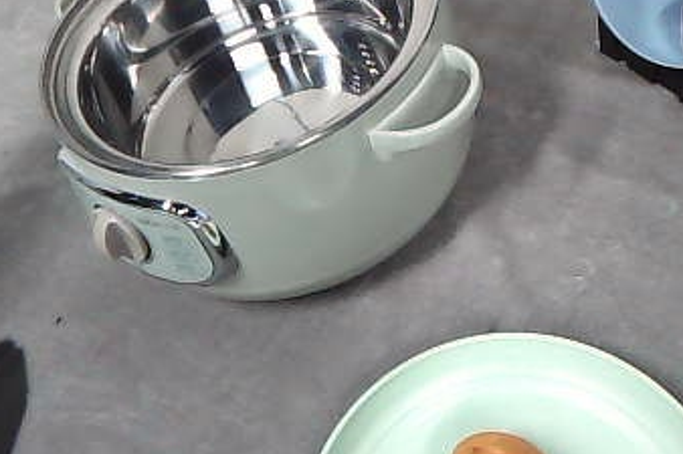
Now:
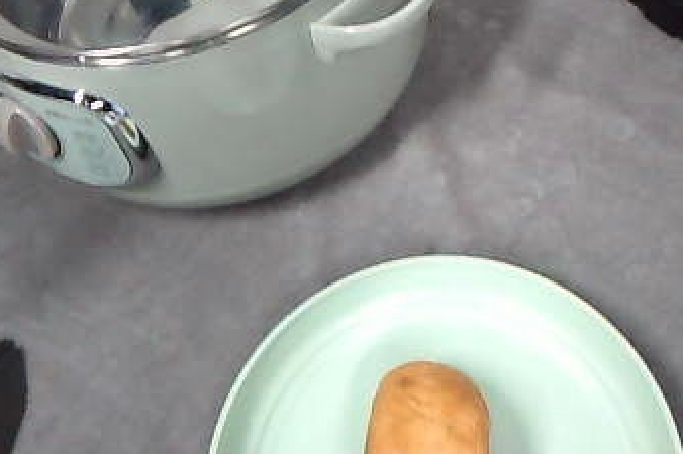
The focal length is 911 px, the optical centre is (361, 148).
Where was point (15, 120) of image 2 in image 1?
[111, 228]
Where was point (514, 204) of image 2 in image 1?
[567, 282]
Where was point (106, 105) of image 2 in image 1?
[190, 211]
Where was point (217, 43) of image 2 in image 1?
[287, 152]
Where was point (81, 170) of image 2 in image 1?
[169, 270]
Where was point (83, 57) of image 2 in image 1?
[172, 172]
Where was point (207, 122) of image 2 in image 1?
[282, 219]
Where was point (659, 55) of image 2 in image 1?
out of view
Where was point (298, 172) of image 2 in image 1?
[365, 261]
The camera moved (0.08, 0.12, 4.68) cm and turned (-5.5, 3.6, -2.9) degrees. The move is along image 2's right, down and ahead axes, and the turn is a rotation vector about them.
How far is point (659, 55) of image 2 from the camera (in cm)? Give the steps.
In image 1: out of view, so can't triangulate
Estimated depth: about 52.8 cm
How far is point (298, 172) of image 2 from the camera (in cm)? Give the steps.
In image 1: (365, 261)
Lens distortion: small
Corrected for the turn = (365, 261) rotated by (5.5, -3.6, 2.9) degrees = (304, 172)
Parallax in x = 304 - 298 = 6 px, too small to triangulate
Estimated depth: about 47.6 cm
